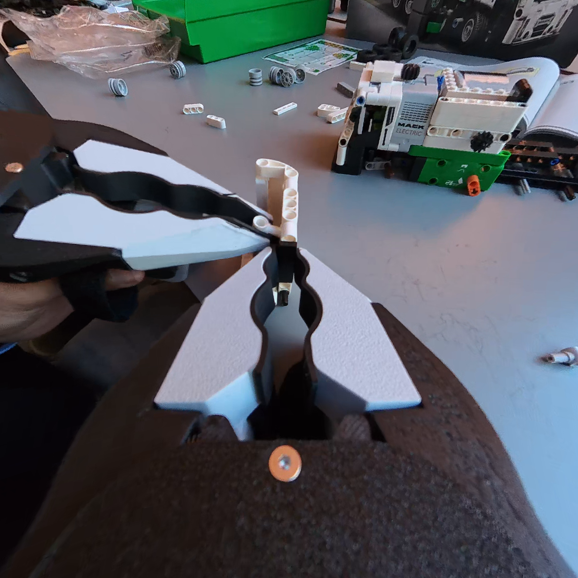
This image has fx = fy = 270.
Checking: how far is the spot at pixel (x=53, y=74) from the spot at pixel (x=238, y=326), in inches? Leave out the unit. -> 22.1
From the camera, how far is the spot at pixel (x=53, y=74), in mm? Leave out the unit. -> 387
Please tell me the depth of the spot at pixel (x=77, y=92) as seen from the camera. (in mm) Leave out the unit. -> 349
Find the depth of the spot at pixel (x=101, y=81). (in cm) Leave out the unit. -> 37.1
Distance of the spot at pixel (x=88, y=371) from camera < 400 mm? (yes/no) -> Yes
